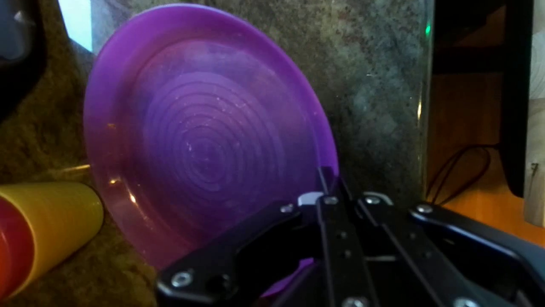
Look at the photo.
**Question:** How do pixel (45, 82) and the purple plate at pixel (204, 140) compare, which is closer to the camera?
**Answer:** That would be the purple plate at pixel (204, 140).

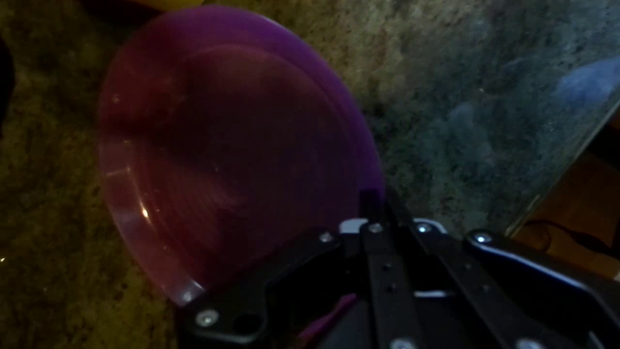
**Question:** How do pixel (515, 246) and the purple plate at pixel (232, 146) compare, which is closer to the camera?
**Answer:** That would be pixel (515, 246).

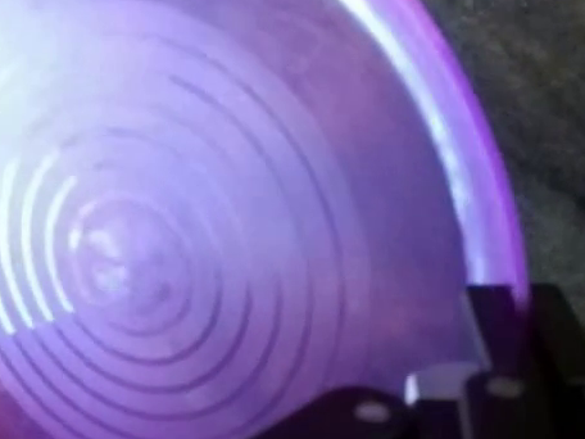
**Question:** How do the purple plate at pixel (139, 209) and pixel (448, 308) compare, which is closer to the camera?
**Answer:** That would be pixel (448, 308).

